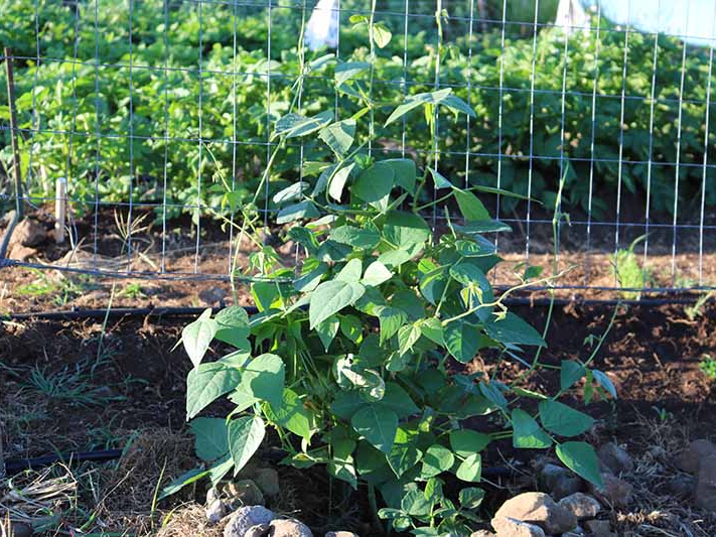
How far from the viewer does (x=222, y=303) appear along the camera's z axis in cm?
310

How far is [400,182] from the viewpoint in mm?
2137

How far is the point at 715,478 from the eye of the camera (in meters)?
2.54

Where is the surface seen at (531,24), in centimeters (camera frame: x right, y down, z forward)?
(62, -88, 316)

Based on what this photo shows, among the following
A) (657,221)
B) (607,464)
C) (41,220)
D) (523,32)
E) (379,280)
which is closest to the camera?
(379,280)

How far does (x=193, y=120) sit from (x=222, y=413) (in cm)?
153

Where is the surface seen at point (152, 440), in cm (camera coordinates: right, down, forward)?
(-58, 48, 248)

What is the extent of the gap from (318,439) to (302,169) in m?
0.78

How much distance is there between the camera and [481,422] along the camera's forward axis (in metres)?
2.88

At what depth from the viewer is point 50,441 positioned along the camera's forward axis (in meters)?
2.54

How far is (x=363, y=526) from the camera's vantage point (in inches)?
96.5

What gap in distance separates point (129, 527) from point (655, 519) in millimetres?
1410

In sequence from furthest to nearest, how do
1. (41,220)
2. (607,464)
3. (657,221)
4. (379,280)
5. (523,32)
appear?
(523,32)
(657,221)
(41,220)
(607,464)
(379,280)

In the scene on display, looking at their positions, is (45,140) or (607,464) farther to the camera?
(45,140)

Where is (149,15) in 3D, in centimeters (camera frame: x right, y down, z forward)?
(-157, -190, 664)

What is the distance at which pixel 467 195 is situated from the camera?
85.5 inches

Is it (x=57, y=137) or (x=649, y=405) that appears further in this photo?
(x=57, y=137)

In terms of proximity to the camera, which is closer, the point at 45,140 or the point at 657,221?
the point at 45,140

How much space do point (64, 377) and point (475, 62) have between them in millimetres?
2733

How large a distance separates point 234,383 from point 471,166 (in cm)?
271

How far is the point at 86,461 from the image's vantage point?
2.46 metres

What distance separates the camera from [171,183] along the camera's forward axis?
3943 millimetres

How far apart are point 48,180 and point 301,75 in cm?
206
